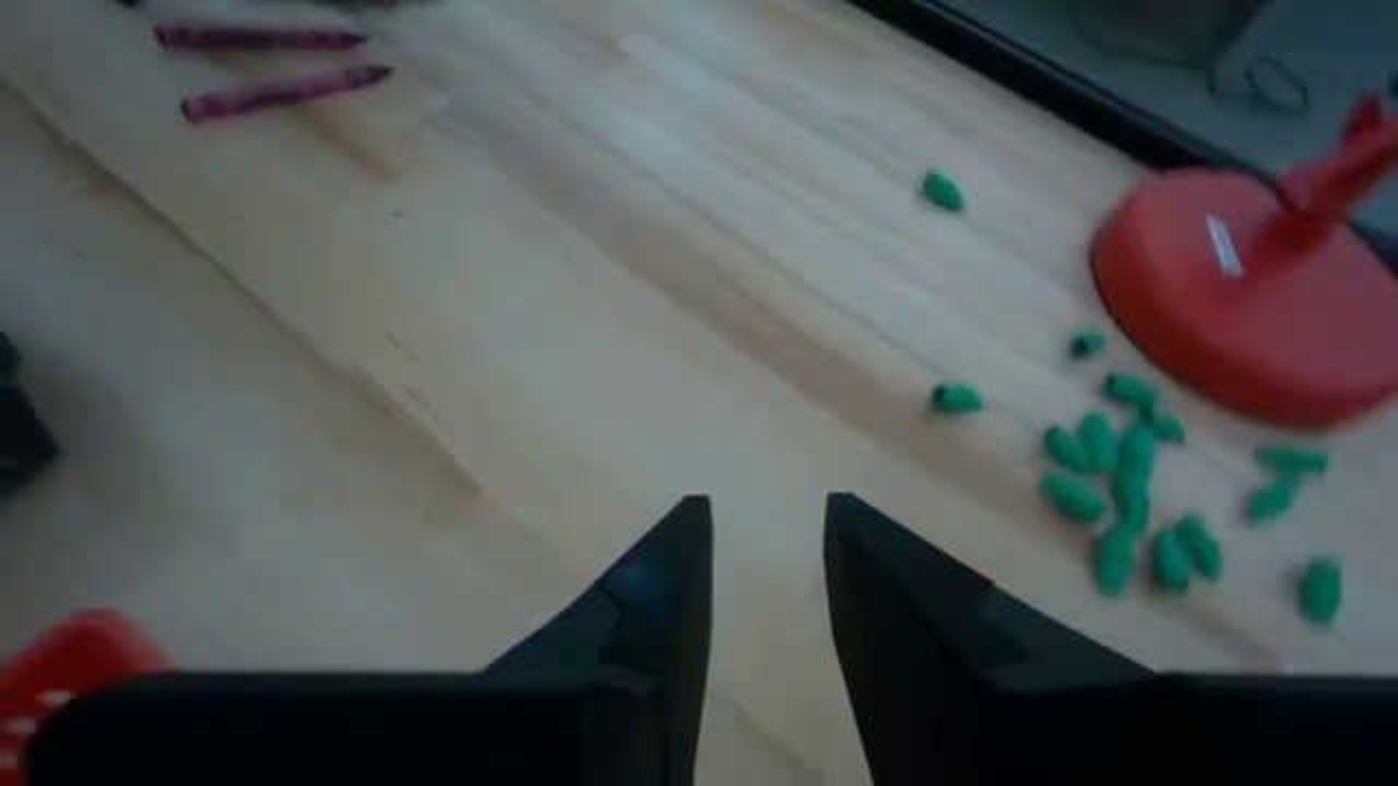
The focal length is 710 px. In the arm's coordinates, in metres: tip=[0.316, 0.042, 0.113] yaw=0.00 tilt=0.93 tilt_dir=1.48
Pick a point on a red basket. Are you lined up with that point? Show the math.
Red basket: at (95, 651)
Where the gripper would land if it went straight down: (689, 679)
Error right in the image ~ -0.136 m
Error up in the image ~ -0.008 m (measured parallel to the ground, though from here the point appears above the landing spot)
Image right, in the arm's axes = (cos(yaw), sin(yaw)) = (cos(0.00), sin(0.00)) = (1.000, 0.000)
Image up, in the arm's axes = (-sin(yaw), cos(yaw)) = (0.000, 1.000)
Move = error right * image right + error up * image up = -0.136 * (1.000, 0.000) + (-0.008) * (0.000, 1.000) = (-0.136, -0.008) m
Goal = tip + move = (0.316, 0.042) + (-0.136, -0.008) = (0.180, 0.034) m
Length of the move = sqrt((-0.136)**2 + (-0.008)**2) = 0.136 m
Lined up (within 0.02 m)? 0.136 >= 0.02, so no
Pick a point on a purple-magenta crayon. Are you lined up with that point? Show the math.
Purple-magenta crayon: at (215, 105)
Where the gripper would land if it went straight down: (689, 679)
Error right in the image ~ -0.221 m
Error up in the image ~ 0.238 m
Image right, in the arm's axes = (cos(yaw), sin(yaw)) = (cos(0.00), sin(0.00)) = (1.000, 0.000)
Image up, in the arm's axes = (-sin(yaw), cos(yaw)) = (0.000, 1.000)
Move = error right * image right + error up * image up = -0.221 * (1.000, 0.000) + 0.238 * (0.000, 1.000) = (-0.221, 0.238) m
Goal = tip + move = (0.316, 0.042) + (-0.221, 0.238) = (0.095, 0.280) m
Length of the move = sqrt((-0.221)**2 + 0.238**2) = 0.325 m
Lined up (within 0.02 m)? 0.325 >= 0.02, so no
